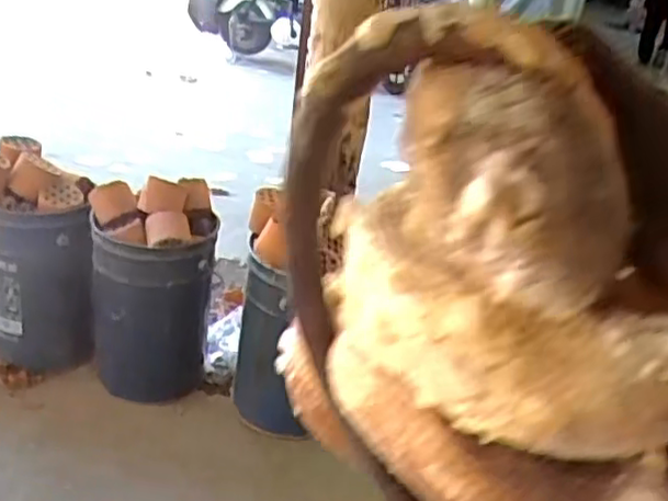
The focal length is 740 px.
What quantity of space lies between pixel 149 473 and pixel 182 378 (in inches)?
12.24

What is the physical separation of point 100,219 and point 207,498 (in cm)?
68.0

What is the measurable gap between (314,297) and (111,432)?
1747mm

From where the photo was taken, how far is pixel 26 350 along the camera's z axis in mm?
1853

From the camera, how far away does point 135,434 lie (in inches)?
68.77

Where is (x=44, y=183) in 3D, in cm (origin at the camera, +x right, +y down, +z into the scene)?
(-67.5, -15.6, 172.2)

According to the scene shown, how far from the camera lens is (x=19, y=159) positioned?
67.61 inches

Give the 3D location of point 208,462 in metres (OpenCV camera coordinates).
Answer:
(-0.296, 0.500, 1.737)

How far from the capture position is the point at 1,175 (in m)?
1.694

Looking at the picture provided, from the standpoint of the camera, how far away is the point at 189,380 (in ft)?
6.324

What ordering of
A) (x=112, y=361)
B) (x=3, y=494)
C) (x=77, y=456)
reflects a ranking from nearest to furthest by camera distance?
1. (x=3, y=494)
2. (x=77, y=456)
3. (x=112, y=361)

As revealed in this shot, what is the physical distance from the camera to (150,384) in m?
1.861

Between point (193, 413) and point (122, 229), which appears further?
point (193, 413)

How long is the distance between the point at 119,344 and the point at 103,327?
0.211 feet

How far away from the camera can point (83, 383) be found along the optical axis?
183.2 centimetres

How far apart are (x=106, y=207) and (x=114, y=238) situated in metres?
0.087

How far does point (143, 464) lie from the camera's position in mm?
1668

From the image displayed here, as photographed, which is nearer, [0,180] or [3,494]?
[3,494]

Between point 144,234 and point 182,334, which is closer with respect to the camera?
point 144,234

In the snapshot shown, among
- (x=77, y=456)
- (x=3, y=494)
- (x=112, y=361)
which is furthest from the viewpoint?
(x=112, y=361)

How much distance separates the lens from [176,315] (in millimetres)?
1781

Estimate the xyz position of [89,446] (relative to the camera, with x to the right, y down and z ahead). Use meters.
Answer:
(-0.557, 0.446, 1.670)

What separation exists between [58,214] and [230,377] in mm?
621
